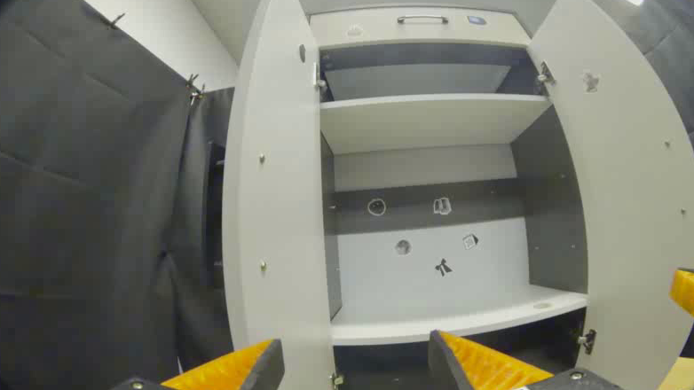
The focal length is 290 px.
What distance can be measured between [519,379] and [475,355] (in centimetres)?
2.9

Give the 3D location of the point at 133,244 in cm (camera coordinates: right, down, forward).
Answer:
(-61.1, 15.7, 63.3)

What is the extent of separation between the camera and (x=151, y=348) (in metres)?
0.528

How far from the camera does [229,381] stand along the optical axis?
85 millimetres

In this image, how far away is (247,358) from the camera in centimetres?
10.7

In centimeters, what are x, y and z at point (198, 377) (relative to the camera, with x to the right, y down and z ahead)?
(-6.3, 8.6, 8.3)

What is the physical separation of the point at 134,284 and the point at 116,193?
1.090ft

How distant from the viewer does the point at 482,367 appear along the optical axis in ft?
0.292

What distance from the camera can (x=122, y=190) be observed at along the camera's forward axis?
0.688m

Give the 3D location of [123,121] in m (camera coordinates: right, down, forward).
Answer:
(-0.841, -0.313, 0.790)

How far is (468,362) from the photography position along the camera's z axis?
0.097 meters

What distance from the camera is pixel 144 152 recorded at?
741 mm

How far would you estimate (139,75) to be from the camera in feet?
2.936

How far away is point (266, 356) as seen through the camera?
0.363 feet
